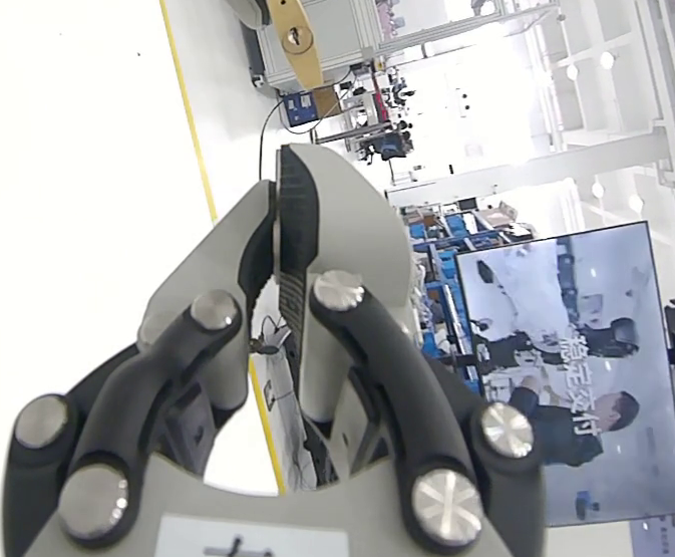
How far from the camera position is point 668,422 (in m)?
2.404

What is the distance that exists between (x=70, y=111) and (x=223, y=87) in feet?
8.298

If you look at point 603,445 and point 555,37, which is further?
point 555,37

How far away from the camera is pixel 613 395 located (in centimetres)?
240.1

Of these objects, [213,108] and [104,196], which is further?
[213,108]

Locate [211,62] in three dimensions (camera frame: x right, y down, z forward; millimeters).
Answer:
(-677, -1223, 2489)

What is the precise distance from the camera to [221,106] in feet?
8.387

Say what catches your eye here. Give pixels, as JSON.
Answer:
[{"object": "keyhole", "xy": [294, 40]}]

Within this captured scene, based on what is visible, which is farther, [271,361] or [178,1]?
[271,361]

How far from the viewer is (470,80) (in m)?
7.144

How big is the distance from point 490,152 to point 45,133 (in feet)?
25.911

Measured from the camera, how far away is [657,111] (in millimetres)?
6284

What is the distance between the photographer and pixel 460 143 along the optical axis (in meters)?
7.473

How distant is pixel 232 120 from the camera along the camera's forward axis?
106.95 inches

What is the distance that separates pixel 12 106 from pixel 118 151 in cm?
12.3

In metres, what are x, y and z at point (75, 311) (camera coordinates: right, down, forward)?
(-0.189, 0.027, 0.338)

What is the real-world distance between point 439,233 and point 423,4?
3.682 meters

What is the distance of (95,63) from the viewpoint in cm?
37.2
